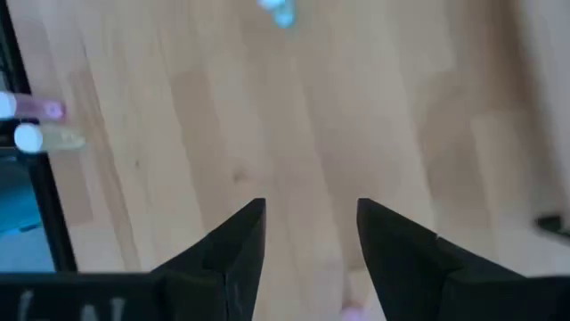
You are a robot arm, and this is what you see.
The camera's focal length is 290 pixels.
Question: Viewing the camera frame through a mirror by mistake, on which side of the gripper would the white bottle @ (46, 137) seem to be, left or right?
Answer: Right

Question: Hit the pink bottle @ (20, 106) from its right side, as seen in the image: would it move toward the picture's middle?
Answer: No

